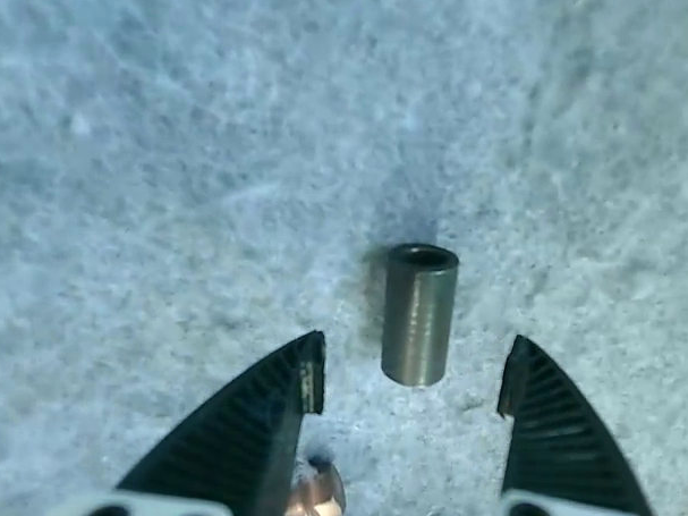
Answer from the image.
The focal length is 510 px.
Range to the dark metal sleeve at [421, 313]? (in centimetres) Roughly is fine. Its depth is about 13cm.
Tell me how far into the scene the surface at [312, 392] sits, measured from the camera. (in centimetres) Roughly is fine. Looks like 11cm.
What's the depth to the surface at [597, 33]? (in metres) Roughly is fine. Approximately 0.12m.
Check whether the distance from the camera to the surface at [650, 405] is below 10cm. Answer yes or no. No
